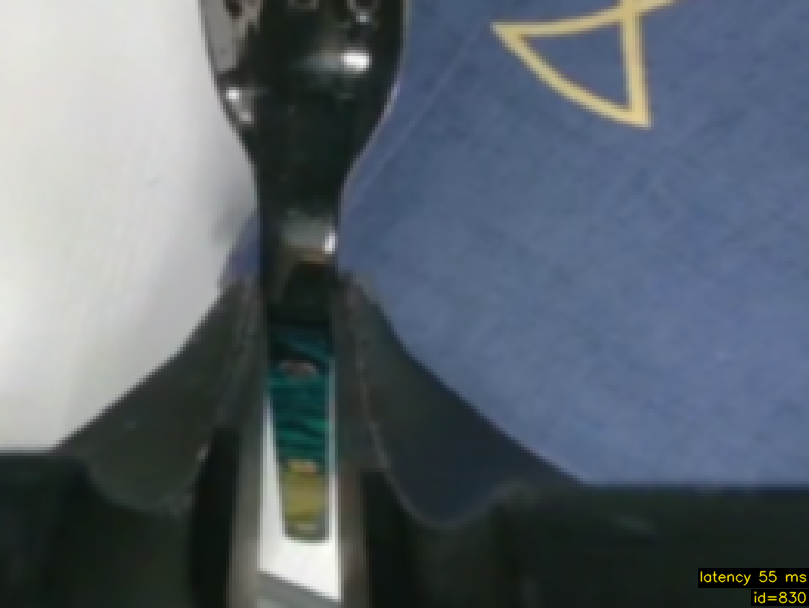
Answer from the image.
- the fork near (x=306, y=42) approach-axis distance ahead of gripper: 1.2 cm
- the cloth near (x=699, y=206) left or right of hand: right
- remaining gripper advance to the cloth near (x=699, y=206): 6.9 cm
